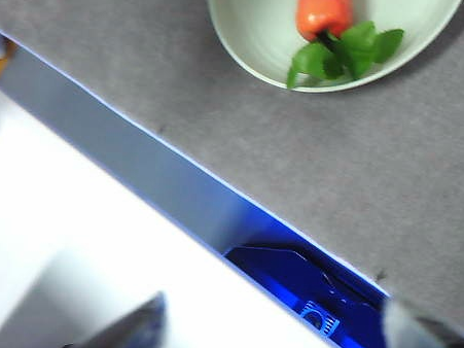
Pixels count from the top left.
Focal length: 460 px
The forward distance from the fingertips along the gripper's pointing direction to the carrot seen at (x=324, y=11) is 10 inches.
Expressed in the hand's own frame, the displacement to the plate seen at (x=251, y=2) is 1 inch left, 4 inches up and 12 inches forward.
With respect to the fingers, the carrot seen at (x=324, y=11) is located on the right.
Seen from the hand camera, aiming at the carrot seen at (x=324, y=11) calls for a shift up.
